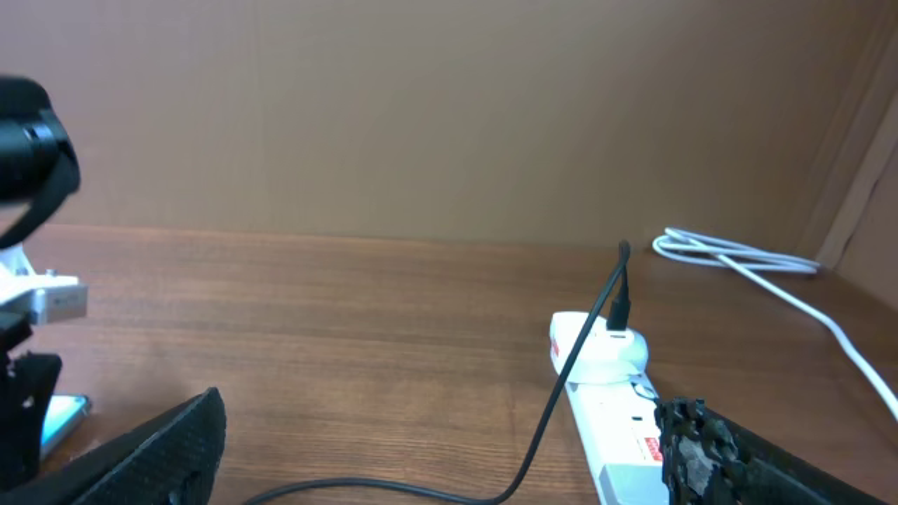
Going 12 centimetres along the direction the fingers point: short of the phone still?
yes
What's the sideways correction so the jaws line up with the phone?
left 27 centimetres
